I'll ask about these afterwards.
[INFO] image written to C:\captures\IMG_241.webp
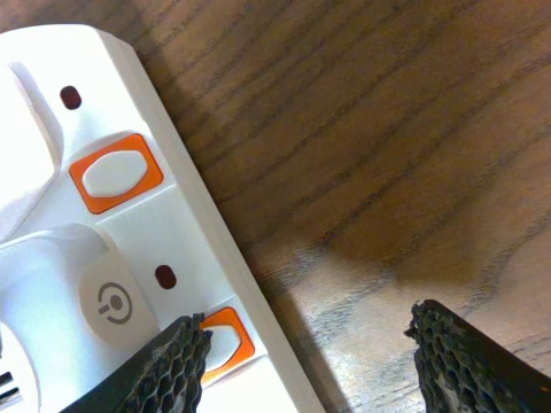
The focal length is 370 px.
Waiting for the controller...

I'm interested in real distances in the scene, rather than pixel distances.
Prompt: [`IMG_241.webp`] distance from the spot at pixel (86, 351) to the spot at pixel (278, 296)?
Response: 59 millimetres.

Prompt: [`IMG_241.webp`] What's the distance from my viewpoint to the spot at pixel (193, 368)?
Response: 98 millimetres.

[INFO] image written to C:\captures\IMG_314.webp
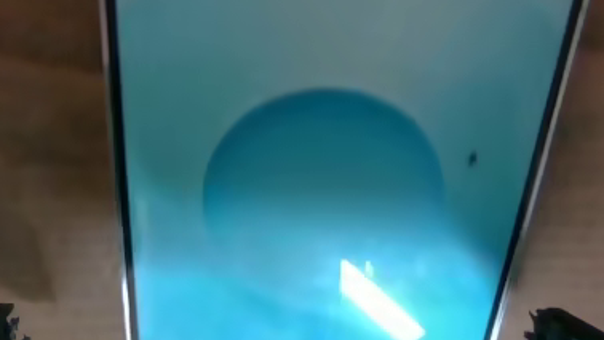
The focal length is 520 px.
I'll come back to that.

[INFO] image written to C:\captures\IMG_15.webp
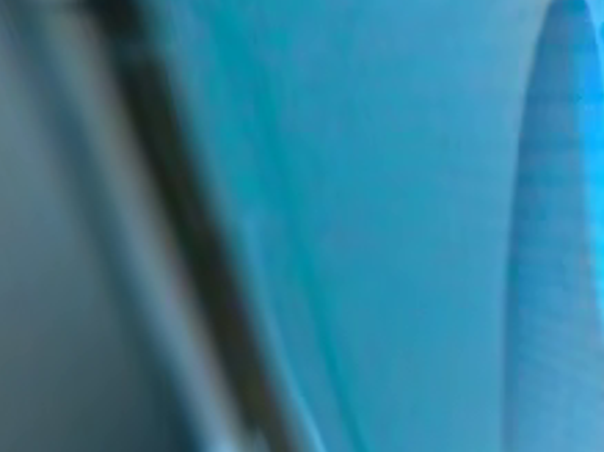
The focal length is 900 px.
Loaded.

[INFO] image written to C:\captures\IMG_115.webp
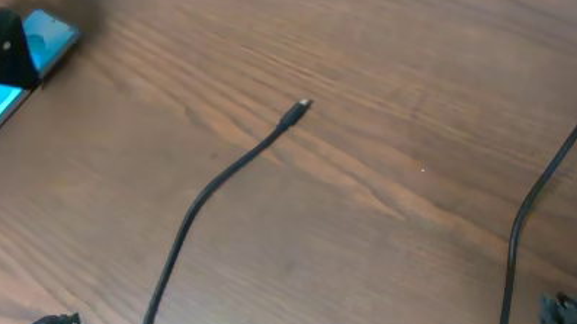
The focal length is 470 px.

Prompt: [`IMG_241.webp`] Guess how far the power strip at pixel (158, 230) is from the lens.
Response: 101 millimetres.

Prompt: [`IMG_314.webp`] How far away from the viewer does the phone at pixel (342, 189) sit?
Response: 88 millimetres.

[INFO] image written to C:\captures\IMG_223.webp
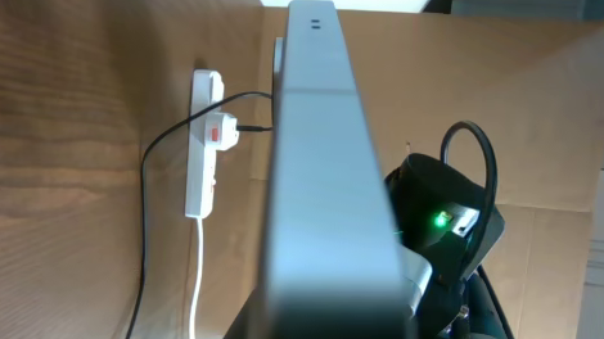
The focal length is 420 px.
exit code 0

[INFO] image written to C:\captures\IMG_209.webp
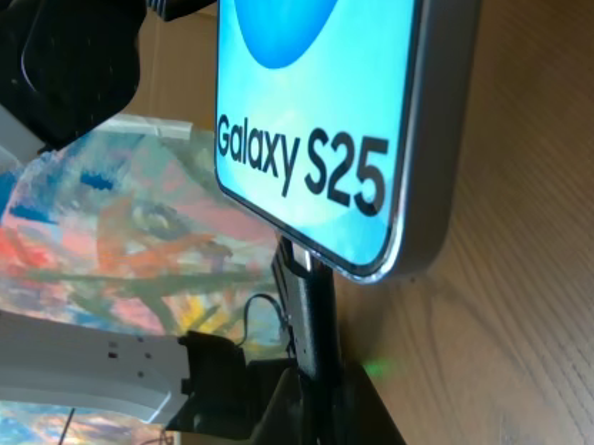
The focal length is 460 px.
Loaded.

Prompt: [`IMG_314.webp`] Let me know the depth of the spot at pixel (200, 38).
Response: 77 millimetres.

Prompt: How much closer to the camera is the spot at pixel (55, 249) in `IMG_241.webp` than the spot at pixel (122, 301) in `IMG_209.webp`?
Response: 1159 millimetres.

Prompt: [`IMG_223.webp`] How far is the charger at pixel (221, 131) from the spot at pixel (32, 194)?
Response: 285 millimetres.

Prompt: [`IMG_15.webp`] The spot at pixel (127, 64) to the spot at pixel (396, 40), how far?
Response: 21 millimetres.

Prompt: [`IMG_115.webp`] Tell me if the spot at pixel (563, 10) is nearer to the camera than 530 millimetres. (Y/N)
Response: Y.

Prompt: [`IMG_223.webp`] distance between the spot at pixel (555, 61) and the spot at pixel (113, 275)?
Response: 955 millimetres.

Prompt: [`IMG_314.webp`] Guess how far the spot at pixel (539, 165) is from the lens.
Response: 93 millimetres.

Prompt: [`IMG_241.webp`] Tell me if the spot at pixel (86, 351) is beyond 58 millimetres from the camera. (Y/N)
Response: Y.

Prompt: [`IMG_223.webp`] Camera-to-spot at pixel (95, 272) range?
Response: 367 millimetres.

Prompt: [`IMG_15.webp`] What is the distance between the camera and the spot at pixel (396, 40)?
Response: 74 millimetres.

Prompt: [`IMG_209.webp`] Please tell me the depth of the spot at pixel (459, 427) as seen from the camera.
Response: 305 millimetres.

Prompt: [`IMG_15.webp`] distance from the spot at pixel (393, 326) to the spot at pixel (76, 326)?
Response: 28 millimetres.

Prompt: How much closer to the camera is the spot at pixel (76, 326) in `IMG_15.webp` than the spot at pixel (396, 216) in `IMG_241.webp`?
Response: 38 millimetres.

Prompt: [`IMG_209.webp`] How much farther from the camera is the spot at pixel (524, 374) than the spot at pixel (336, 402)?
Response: 182 millimetres.

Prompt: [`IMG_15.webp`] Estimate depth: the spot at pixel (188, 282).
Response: 72 millimetres.

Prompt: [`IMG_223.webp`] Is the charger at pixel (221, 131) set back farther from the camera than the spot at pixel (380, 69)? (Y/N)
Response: N.

